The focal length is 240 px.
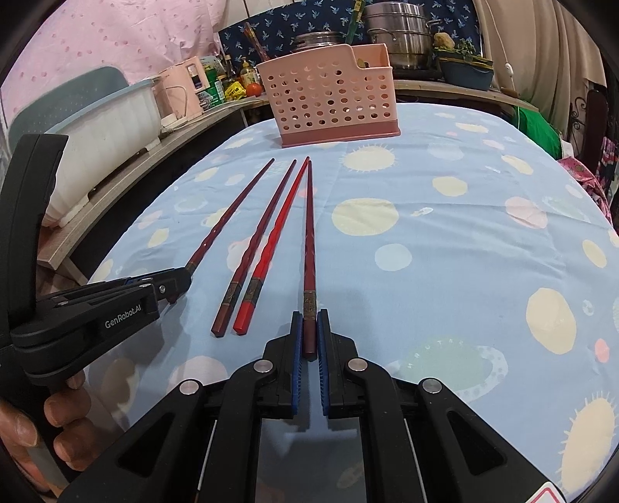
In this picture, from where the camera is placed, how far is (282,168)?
0.947ft

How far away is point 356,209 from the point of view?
197mm

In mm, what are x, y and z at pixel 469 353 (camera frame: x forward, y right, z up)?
(96, 81, -48)

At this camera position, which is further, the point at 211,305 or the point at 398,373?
the point at 211,305

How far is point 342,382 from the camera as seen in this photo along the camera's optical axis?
0.072 meters

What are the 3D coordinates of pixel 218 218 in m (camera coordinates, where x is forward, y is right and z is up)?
(0.241, -0.099, 0.045)

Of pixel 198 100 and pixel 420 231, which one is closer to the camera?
pixel 420 231

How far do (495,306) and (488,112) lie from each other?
37.75 inches

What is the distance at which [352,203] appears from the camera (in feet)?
0.666

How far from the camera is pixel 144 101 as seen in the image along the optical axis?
0.365 meters

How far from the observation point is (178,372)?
0.125m

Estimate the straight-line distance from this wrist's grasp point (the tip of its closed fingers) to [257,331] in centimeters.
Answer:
3.4

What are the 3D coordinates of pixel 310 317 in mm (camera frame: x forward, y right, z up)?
(130, -1, -32)

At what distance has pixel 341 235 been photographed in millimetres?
178

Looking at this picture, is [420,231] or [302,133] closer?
[420,231]

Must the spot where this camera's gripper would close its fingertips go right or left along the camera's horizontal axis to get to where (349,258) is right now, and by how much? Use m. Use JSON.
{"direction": "right", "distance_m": 0.025}

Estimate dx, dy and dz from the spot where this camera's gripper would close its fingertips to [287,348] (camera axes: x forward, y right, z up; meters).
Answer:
(-0.039, -0.010, 0.001)

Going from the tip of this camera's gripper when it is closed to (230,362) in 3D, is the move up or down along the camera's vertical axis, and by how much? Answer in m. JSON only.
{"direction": "down", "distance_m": 0.023}

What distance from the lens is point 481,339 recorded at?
0.323 feet

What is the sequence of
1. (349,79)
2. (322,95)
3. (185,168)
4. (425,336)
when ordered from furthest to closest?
(185,168)
(322,95)
(349,79)
(425,336)

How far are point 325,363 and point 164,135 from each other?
74.7 centimetres

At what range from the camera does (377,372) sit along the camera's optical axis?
0.238 feet

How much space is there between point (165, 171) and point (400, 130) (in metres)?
0.678

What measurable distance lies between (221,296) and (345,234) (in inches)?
4.01

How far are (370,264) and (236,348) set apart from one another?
99 millimetres

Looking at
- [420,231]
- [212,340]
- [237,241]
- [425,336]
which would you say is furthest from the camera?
[237,241]

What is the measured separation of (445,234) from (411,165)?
0.372 feet
